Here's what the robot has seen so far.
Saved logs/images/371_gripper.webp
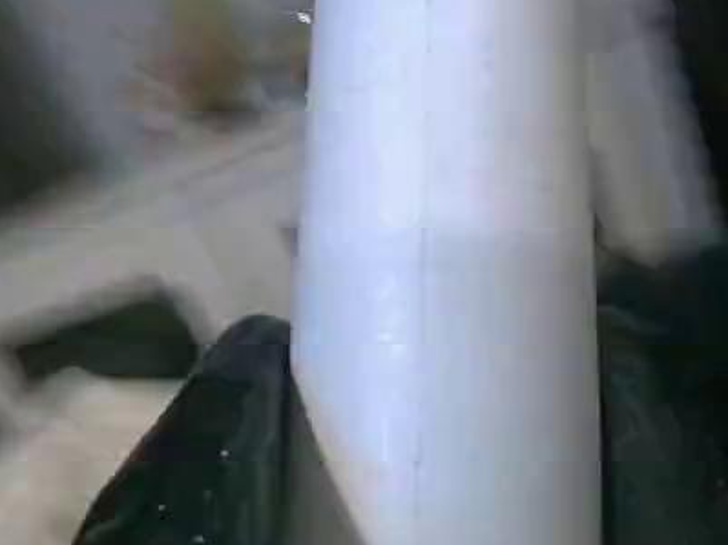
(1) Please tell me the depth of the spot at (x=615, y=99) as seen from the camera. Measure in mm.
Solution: Approximately 489mm
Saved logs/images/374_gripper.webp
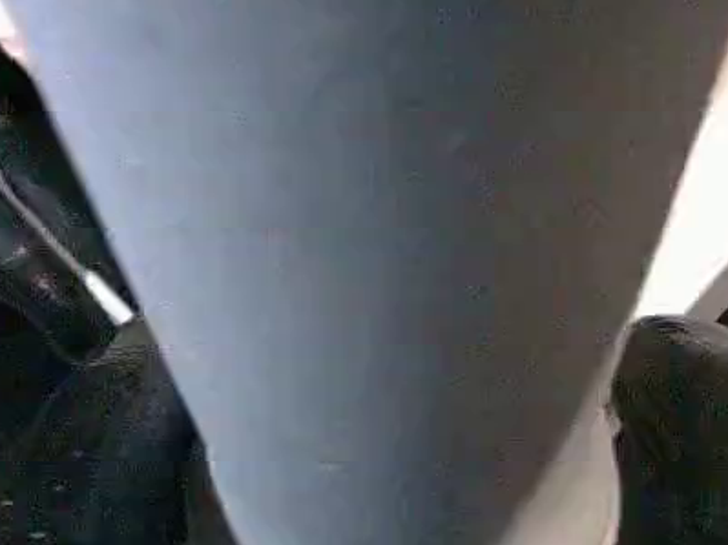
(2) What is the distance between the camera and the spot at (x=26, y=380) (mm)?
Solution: Approximately 167mm
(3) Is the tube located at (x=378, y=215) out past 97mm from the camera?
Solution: No
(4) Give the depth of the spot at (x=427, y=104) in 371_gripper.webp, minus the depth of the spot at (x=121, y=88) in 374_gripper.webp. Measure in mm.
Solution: 50mm
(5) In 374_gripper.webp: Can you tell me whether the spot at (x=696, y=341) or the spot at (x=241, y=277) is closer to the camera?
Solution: The spot at (x=241, y=277)
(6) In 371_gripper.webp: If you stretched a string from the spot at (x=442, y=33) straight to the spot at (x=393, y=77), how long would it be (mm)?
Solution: Approximately 9mm
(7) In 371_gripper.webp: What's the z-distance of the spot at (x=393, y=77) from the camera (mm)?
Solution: Approximately 94mm
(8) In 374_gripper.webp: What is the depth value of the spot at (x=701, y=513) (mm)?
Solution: Approximately 76mm
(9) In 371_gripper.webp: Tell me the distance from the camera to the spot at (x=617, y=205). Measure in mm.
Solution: Approximately 513mm
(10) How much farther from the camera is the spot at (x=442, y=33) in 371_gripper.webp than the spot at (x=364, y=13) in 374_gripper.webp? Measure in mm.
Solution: 58mm
